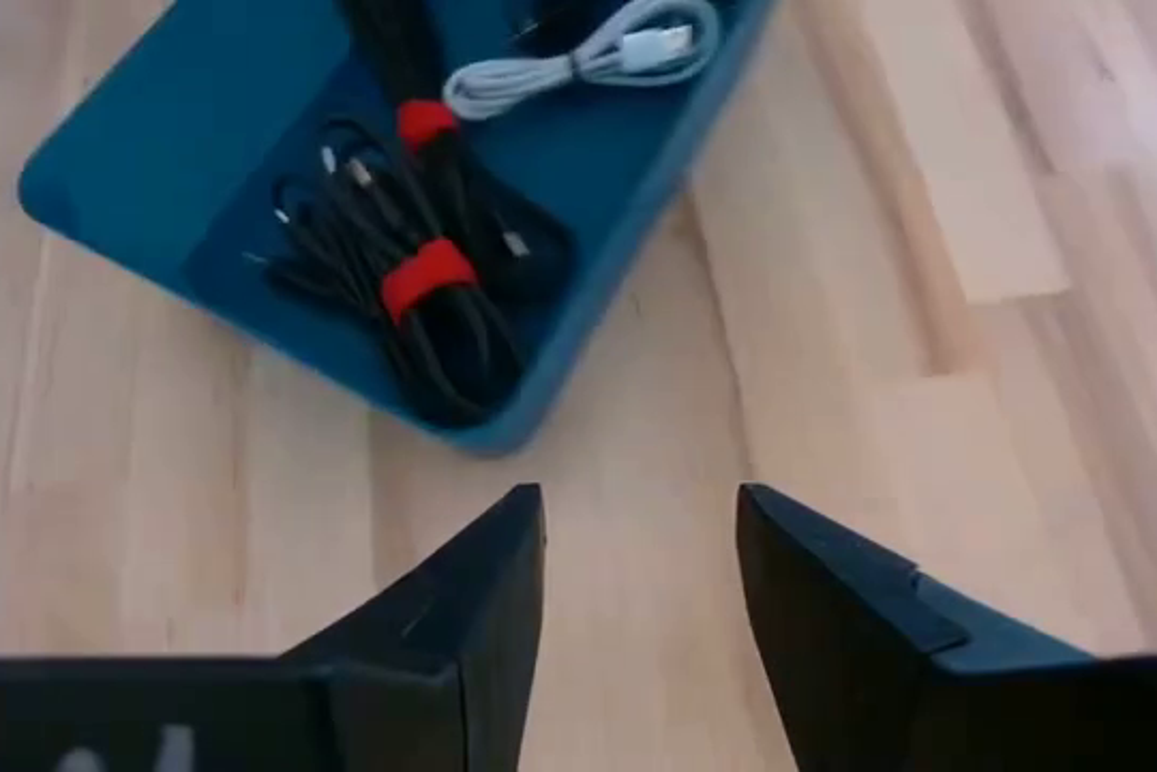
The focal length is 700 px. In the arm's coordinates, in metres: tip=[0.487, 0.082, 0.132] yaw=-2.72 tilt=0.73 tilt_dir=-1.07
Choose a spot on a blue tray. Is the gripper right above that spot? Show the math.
Blue tray: pixel (163, 172)
Going straight down, the gripper lands at: (642, 592)
Gap right in the image ≈ -0.179 m
Gap up in the image ≈ 0.153 m
Image right, in the arm's axes = (cos(yaw), sin(yaw)) = (cos(-2.72), sin(-2.72)) = (-0.912, -0.409)
Image up, in the arm's axes = (-sin(yaw), cos(yaw)) = (0.409, -0.912)
Move = gap right × image right + gap up × image up = -0.179 × (-0.912, -0.409) + 0.153 × (0.409, -0.912) = (0.226, -0.066) m
Target = tip + move = (0.487, 0.082) + (0.226, -0.066) = (0.713, 0.016) m
Distance to move = √(0.226² + (-0.066)²) = 0.235 m
Lined up (within 0.02 m)? 0.235 ≥ 0.02, so no
